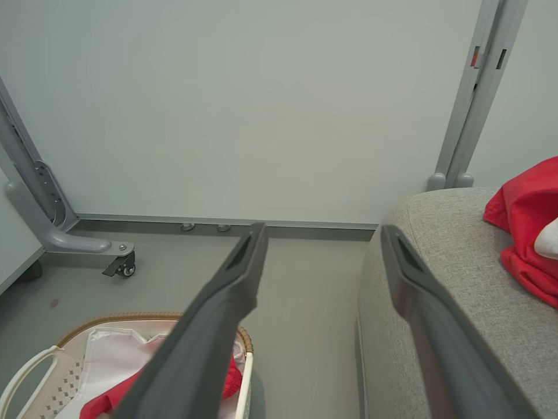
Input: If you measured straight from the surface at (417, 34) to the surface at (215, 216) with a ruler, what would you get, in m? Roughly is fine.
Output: about 0.61 meters
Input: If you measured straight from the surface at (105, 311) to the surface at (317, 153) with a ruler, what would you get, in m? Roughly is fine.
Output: about 0.58 meters
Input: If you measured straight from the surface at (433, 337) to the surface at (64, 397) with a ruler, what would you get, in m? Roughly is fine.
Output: about 0.56 meters
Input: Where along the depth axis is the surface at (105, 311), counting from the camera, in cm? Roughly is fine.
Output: about 66 centimeters
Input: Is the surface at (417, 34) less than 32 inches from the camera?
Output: yep
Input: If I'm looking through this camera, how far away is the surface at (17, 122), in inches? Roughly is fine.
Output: about 27 inches
